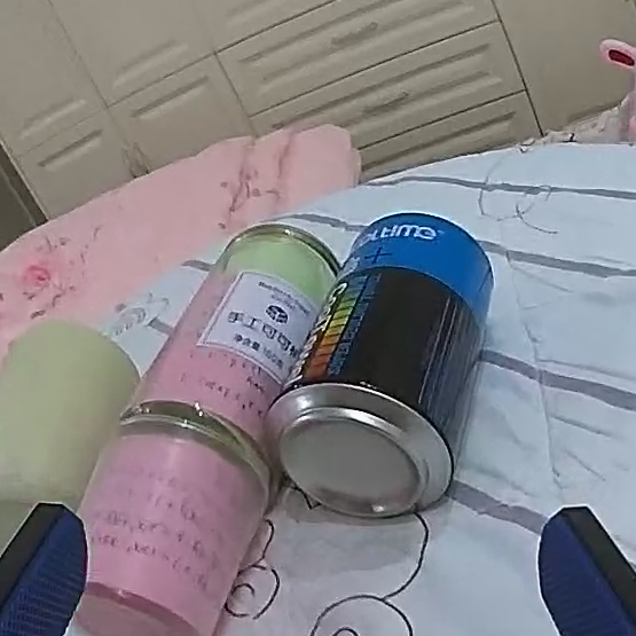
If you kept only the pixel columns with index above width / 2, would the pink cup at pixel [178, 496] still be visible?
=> no
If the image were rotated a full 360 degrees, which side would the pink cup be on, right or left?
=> left
